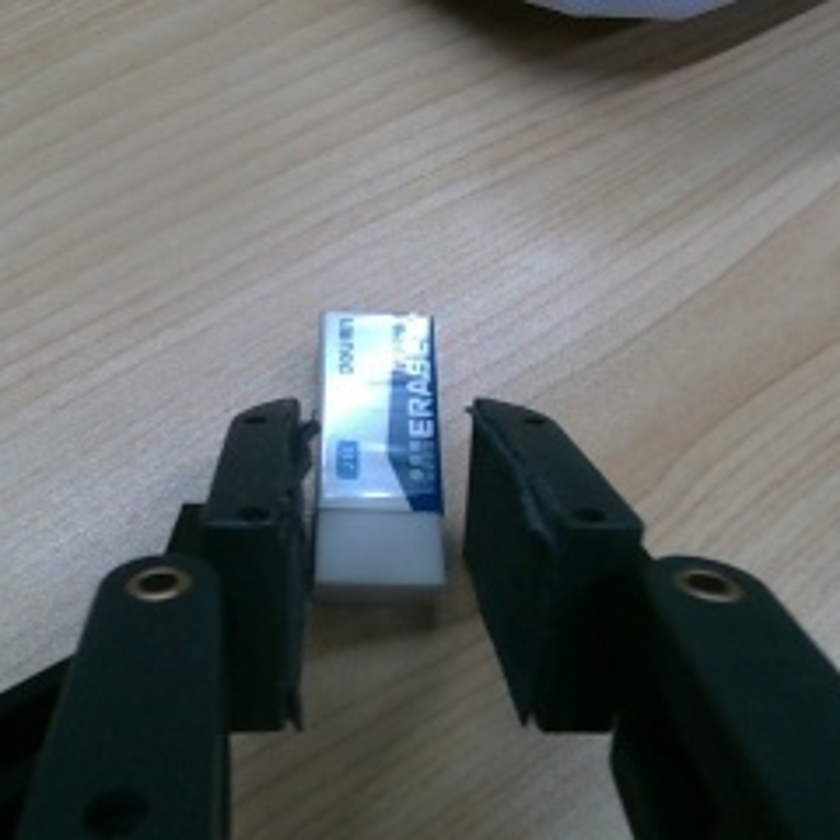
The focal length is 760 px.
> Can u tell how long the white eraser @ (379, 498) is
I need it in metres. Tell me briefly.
From one end to the other, the white eraser @ (379, 498) is roughly 0.037 metres.
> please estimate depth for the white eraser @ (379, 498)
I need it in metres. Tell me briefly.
In this image, the depth of the white eraser @ (379, 498) is roughly 0.091 metres.
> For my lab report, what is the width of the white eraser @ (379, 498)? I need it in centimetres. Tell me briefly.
The white eraser @ (379, 498) is roughly 1.5 centimetres across.
